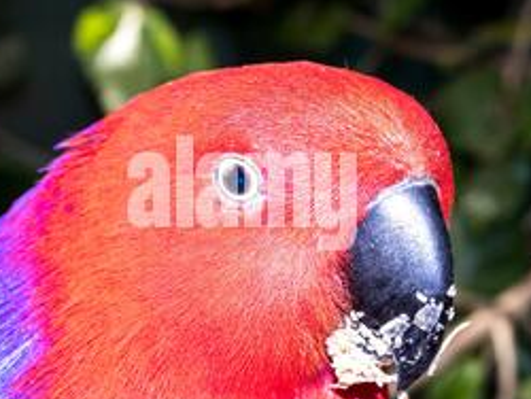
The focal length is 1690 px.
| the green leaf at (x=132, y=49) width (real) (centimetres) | 3.5 |
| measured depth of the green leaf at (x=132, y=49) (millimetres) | 423 |
